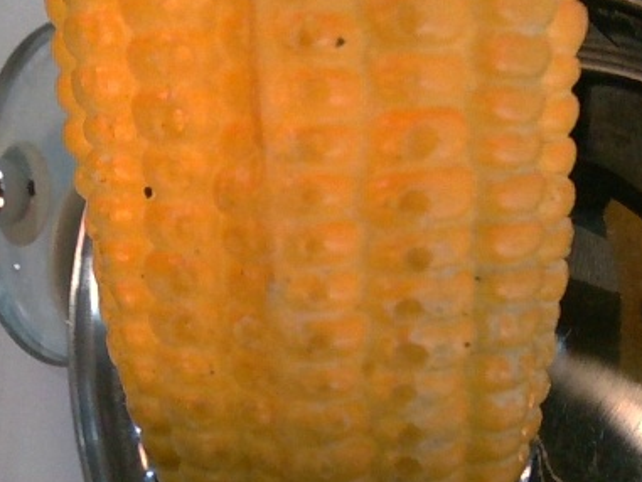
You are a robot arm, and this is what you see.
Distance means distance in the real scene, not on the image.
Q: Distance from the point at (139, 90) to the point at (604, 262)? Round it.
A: 20 cm
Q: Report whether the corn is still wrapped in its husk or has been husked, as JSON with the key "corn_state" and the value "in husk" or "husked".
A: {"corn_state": "husked"}
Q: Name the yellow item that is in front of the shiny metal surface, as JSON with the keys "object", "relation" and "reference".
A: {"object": "corn cob", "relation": "in front of", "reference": "shiny metal surface"}
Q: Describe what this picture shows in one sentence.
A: A close-up of a yellow-orange corn cob with a few dark specks on its kernels, in front of a shiny metal surface, with a clear, rounded object at the left.
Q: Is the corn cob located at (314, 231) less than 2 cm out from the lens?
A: No
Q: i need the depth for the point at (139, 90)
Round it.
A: 6 cm
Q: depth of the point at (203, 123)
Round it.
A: 6 cm
